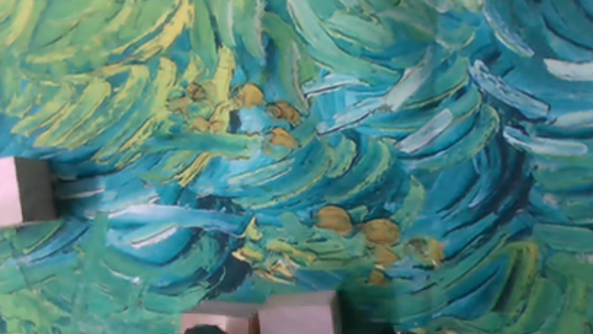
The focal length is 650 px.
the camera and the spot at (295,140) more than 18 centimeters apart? Yes
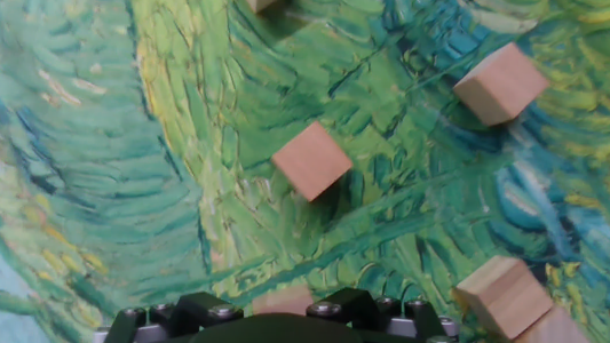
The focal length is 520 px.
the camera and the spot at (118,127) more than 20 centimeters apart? Yes
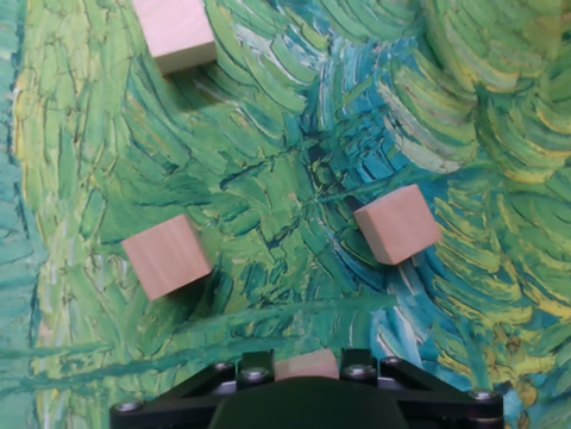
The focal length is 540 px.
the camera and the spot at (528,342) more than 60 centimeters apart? No
